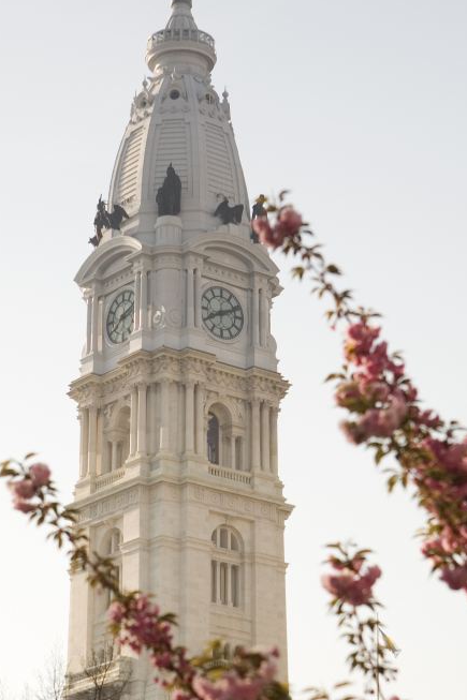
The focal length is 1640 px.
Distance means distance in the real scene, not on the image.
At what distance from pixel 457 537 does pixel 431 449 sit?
0.77 m

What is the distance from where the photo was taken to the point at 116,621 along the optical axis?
1269 cm

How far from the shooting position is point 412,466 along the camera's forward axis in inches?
519

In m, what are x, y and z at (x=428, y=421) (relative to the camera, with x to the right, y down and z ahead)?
(1.58, 0.59, 13.34)

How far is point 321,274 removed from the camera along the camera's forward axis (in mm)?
14428

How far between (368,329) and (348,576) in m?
2.16

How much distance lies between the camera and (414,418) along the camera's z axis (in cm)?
1332

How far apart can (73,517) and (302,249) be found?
10.2 ft

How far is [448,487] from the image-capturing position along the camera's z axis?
13.2m

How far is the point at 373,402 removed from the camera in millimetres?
12951

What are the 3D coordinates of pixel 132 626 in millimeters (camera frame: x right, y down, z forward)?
(-789, 2168, 12731)

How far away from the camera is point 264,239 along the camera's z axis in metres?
14.6

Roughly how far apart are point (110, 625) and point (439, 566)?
274cm

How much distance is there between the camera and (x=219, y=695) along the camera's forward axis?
11.4 metres

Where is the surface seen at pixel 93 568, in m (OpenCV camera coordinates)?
(-1.11, 1.75, 12.99)

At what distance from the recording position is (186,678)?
1216 centimetres

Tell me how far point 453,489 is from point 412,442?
50 centimetres

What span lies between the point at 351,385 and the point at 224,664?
2.48 meters
